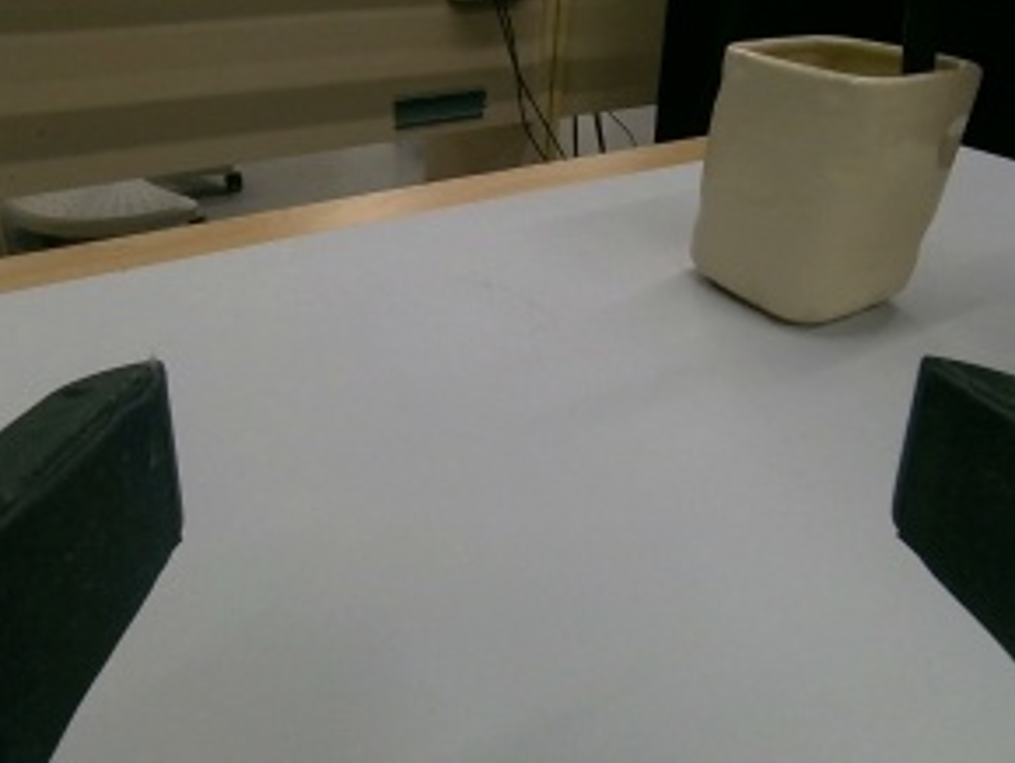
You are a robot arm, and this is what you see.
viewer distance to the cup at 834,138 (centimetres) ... 28.9
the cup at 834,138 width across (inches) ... 3.7
